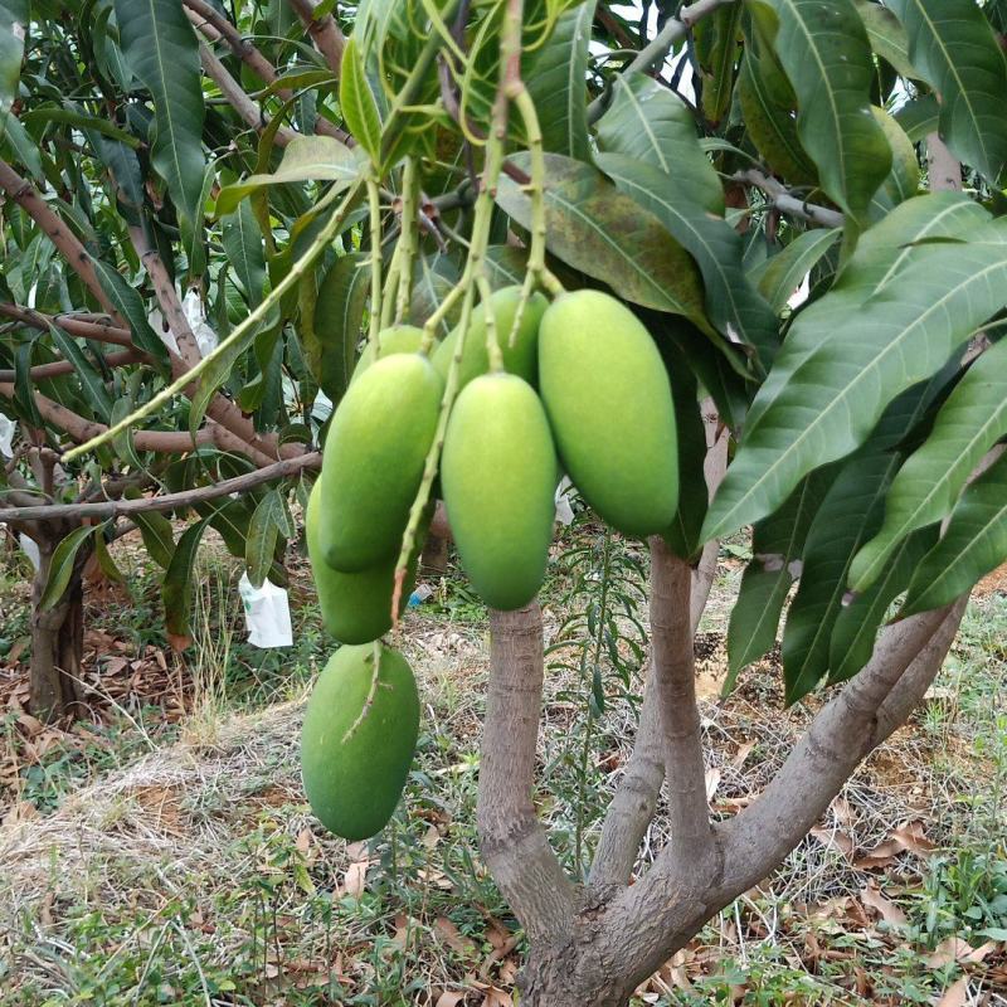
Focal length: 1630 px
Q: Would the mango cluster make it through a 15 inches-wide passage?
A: Yes.
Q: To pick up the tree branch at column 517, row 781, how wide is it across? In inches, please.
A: About 2.0 inches.
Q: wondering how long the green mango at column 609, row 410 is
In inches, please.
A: About 4.8 inches.
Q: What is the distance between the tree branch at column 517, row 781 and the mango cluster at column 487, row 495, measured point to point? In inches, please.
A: About 31.6 inches.
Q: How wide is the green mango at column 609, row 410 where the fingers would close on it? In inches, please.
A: About 2.4 inches.
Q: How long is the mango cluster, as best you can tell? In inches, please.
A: About 11.2 inches.
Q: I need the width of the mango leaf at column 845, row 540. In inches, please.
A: About 2.4 inches.
